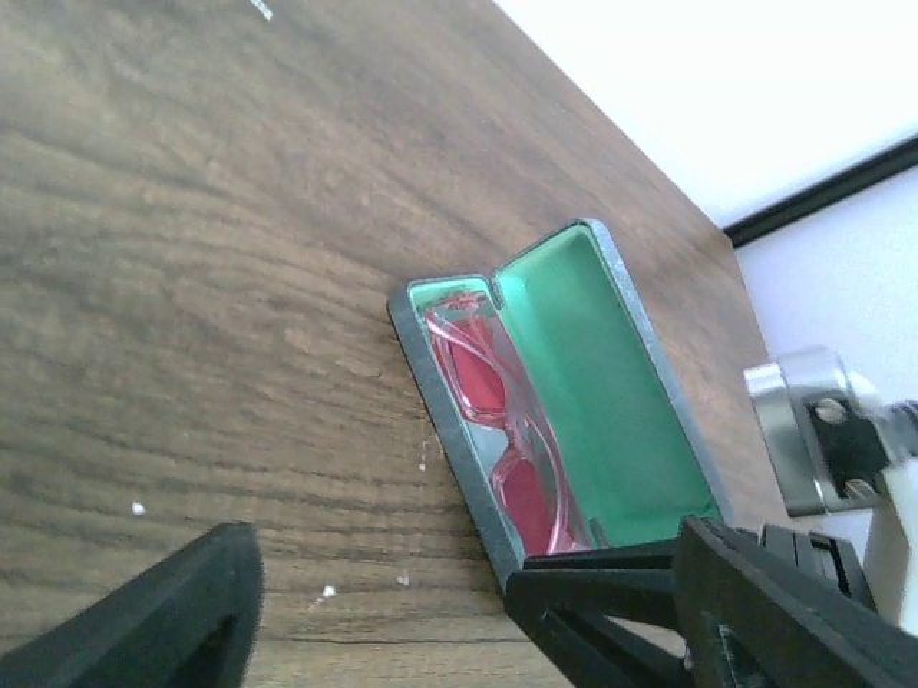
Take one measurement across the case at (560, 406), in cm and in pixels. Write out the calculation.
Actual size: about 10.8 cm
Edge pixels: (446, 454), (667, 363)
Size in the image = sqrt((667 - 446)^2 + (454 - 363)^2) = 239 px
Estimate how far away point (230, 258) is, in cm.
21.3
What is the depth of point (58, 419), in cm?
15.5
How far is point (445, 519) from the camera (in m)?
0.243
